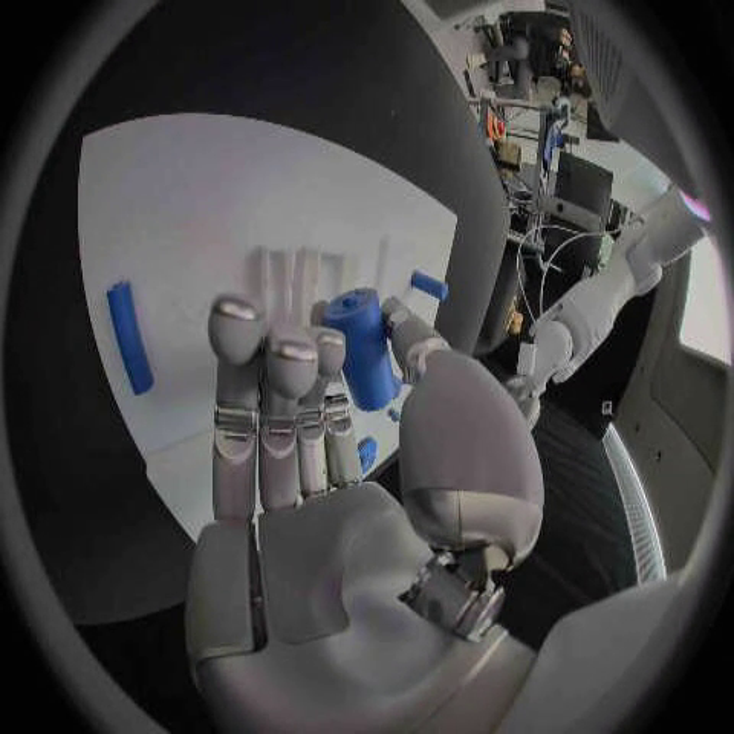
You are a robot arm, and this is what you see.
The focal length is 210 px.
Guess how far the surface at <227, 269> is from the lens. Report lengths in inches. approx. 4.2 inches
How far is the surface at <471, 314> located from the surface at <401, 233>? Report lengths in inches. approx. 15.2 inches
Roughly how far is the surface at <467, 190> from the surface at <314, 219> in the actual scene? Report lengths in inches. approx. 10.9 inches
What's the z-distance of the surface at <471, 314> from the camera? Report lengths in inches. approx. 19.2 inches
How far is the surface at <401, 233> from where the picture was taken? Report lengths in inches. approx. 7.5 inches
